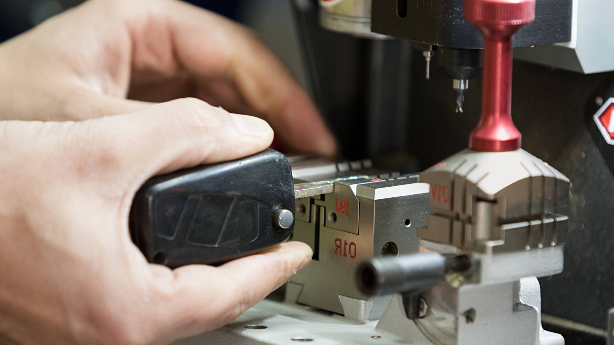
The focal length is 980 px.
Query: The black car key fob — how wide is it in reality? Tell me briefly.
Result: 1.4 inches or so.
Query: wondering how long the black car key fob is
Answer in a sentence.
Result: I'd guess 2.5 inches.
